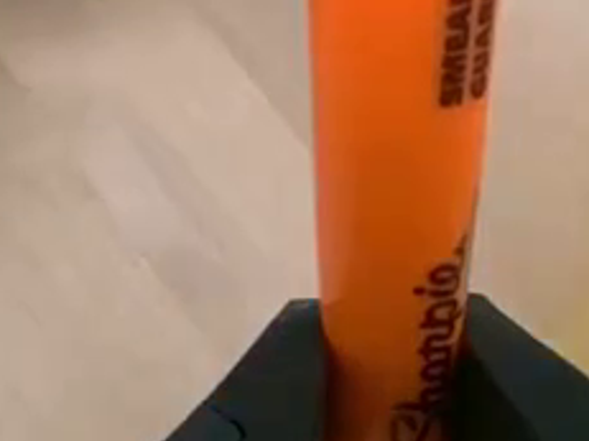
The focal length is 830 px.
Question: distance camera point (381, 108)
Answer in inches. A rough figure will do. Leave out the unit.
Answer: 3

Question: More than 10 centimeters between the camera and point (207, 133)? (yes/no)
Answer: yes

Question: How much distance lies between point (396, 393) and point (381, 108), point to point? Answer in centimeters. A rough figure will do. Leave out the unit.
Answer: 3

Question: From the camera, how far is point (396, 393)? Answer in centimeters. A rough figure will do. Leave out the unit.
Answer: 9

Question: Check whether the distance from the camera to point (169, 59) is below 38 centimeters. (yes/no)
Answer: yes

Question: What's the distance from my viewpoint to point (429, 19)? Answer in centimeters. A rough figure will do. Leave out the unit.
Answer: 6

